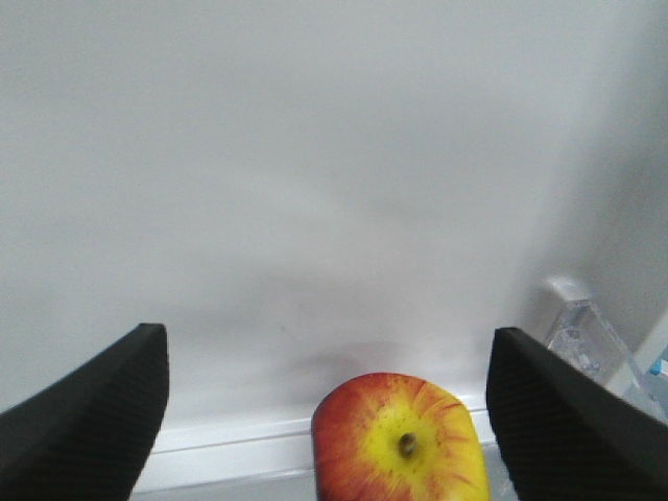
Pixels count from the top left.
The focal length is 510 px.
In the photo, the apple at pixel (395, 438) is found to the right of the gripper.
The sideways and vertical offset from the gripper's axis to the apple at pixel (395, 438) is 2.3 centimeters right and 6.7 centimeters down.
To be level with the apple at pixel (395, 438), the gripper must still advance 4.9 centimeters.
